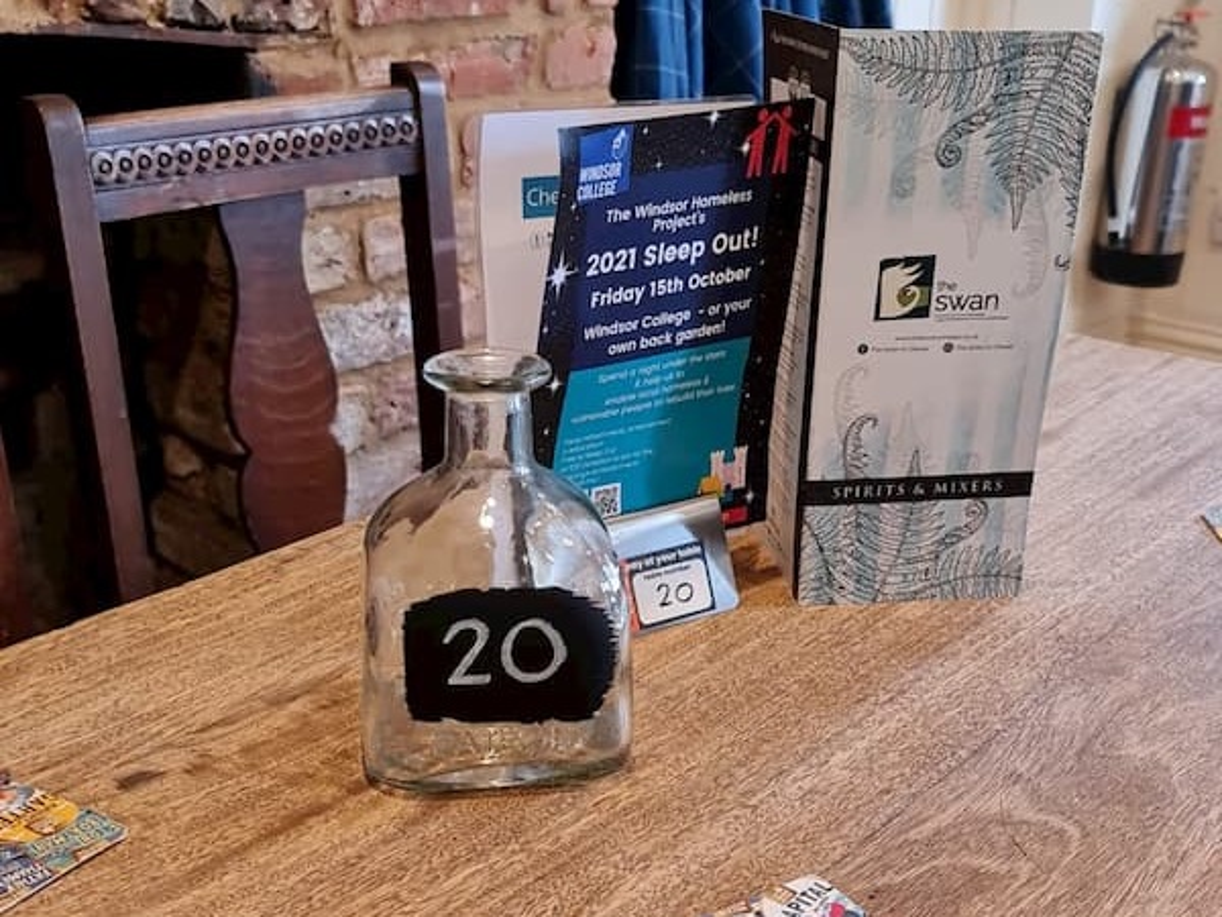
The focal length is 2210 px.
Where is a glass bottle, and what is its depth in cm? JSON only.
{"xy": [491, 606], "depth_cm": 88.9}
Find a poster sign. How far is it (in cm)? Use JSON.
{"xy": [669, 304], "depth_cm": 99.8}
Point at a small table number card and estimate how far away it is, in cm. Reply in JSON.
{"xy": [675, 561], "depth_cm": 104.0}
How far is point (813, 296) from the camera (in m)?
1.003
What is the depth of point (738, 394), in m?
1.036
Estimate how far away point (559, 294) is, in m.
0.970
